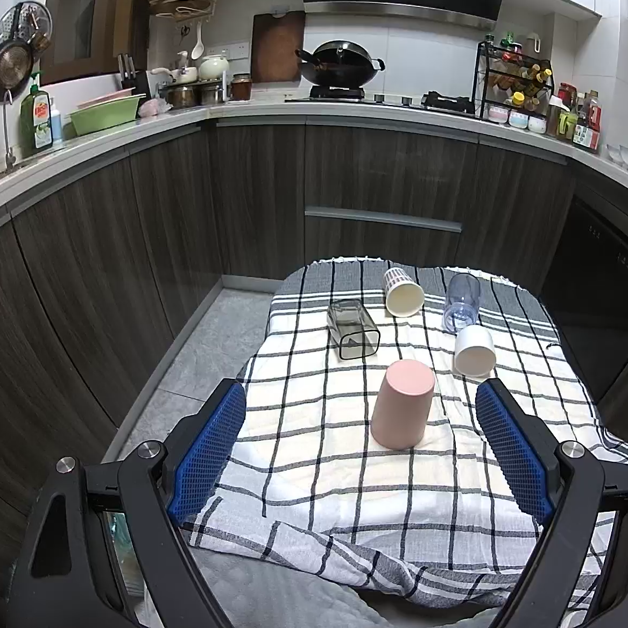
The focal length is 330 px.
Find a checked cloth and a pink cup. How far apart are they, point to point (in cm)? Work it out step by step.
Checked cloth: at (343, 488), depth ≈ 34.3 cm
Pink cup: at (401, 406), depth ≈ 35.7 cm
Offset in the image plane ≈ 12.3 cm
Depth offset = 35.7 − 34.3 = 1.4 cm
Total distance = √(offset in the image plane² + depth offset²) = √(12.3² + 1.4²) = 12.4 cm
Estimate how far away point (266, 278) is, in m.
1.402
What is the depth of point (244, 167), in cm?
112.3
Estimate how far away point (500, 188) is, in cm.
107.8
